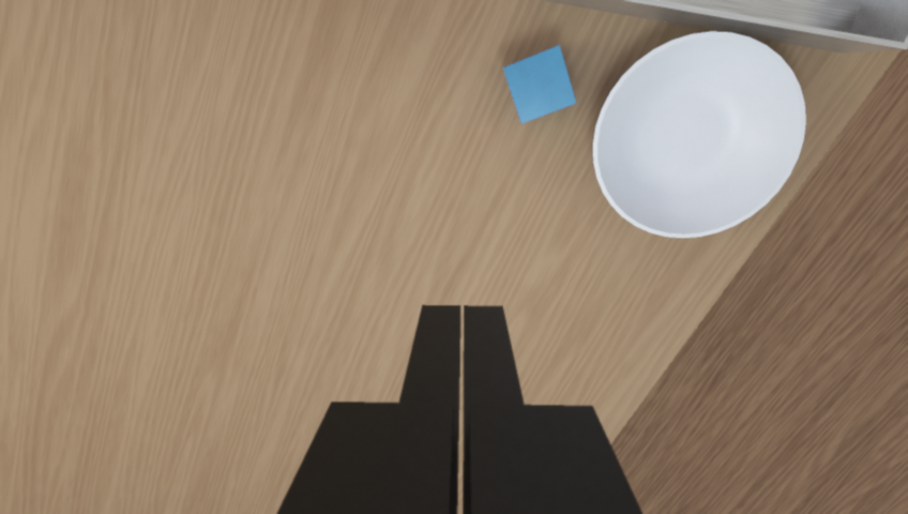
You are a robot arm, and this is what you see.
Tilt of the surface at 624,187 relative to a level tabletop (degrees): 47°
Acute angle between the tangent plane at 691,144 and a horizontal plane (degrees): 0°
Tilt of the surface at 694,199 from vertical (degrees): 49°
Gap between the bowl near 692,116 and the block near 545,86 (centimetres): 1.9 centimetres
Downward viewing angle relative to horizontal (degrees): 69°
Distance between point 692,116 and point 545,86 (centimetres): 12.5 centimetres
